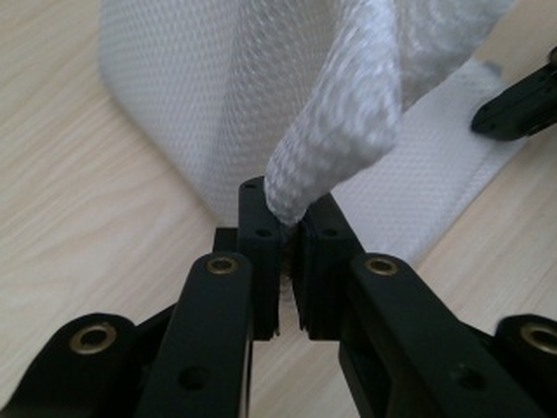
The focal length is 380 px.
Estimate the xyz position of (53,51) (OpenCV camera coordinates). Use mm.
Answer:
(-148, -103, 237)

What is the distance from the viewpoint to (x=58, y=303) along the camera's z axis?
0.569 feet

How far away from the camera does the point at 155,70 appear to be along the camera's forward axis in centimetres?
17.6

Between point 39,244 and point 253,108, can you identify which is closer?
point 253,108

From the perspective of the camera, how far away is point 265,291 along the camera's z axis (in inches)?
3.26

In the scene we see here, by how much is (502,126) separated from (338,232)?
15.9 centimetres

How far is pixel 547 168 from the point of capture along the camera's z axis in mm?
216

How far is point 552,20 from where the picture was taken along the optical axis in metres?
0.27

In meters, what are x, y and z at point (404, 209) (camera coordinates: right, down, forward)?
(0.064, 0.000, 0.196)

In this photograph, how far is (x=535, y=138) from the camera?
0.22 metres

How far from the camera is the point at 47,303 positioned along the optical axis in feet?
0.57

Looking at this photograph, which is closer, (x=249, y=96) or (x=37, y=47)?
(x=249, y=96)

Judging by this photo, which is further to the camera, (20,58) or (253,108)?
(20,58)

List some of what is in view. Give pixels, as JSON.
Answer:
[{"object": "cloth", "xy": [347, 114]}]

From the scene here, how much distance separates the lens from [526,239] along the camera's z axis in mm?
198

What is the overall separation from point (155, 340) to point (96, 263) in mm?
134

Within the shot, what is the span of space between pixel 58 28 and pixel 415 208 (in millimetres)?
255

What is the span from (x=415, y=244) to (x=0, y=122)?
0.24 meters
